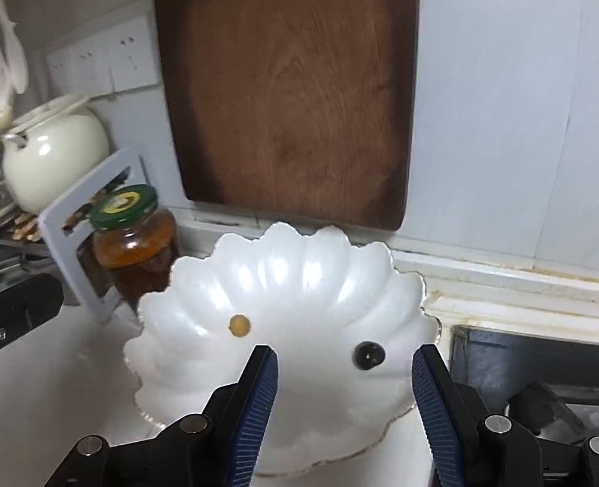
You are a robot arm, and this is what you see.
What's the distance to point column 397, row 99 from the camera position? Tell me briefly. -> Around 28.2 centimetres.
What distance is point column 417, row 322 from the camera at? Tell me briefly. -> It's about 31.4 centimetres away.
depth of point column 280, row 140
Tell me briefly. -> Estimated at 35.0 centimetres.
